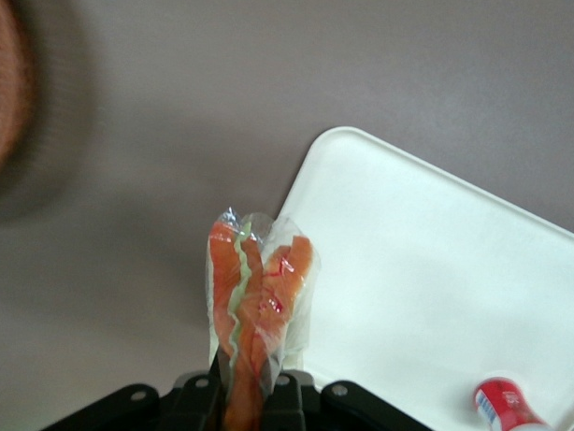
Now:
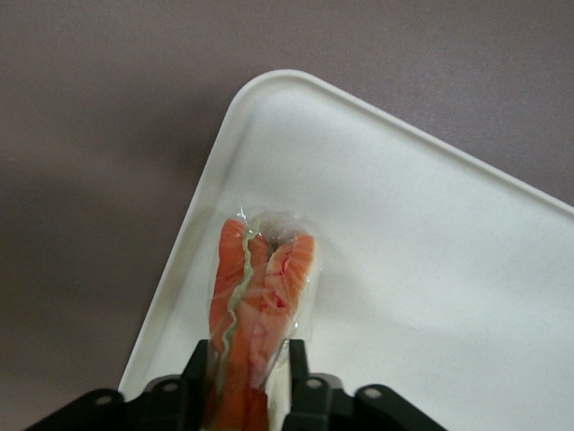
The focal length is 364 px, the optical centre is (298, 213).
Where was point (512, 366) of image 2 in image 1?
[483, 309]
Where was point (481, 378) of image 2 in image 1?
[464, 318]
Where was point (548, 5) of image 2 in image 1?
[494, 92]
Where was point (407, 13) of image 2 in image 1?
[414, 96]
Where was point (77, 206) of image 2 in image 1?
[206, 209]
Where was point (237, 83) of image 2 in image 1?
[313, 135]
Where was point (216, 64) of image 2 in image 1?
[300, 124]
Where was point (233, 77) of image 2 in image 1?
[310, 131]
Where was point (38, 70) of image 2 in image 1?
[190, 127]
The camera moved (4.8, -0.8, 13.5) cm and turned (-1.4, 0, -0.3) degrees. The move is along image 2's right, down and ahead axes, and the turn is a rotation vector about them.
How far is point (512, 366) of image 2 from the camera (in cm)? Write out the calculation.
Same point in image 1: (483, 309)
Lens distortion: small
With the camera's turn undone = (483, 309) rotated by (1.4, 0, 0.3) degrees = (481, 301)
Parallax in y = 301 - 366 = -65 px
Pixels from centre = 301 - 213 = 88 px
Depth = (focal length * move down - pixels from centre * move ahead) / parallax = (364 * (-0.8) - 88 * 13.5) / (-65) = (-291.2 - 1188) / (-65) = -1479.2 / (-65) = 22.8 cm
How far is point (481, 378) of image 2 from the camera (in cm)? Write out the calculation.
Same point in image 1: (464, 318)
Lens distortion: small
With the camera's turn undone = (464, 318) rotated by (1.4, 0, 0.3) degrees = (462, 309)
Parallax in y = 309 - 378 = -69 px
Pixels from centre = 309 - 213 = 96 px
Depth = (focal length * move down - pixels from centre * move ahead) / parallax = (364 * (-0.8) - 96 * 13.5) / (-69) = (-291.2 - 1296) / (-69) = -1587.2 / (-69) = 23.0 cm
